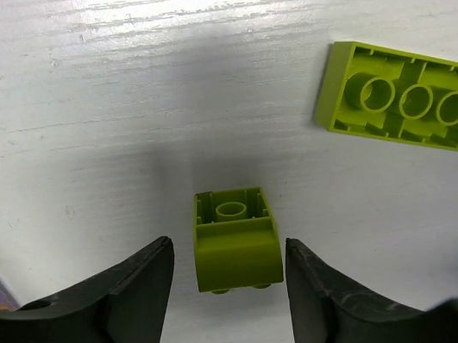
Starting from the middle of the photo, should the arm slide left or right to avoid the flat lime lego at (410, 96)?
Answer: Left.
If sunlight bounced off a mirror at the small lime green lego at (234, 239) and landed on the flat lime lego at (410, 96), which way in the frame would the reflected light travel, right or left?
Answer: Right.
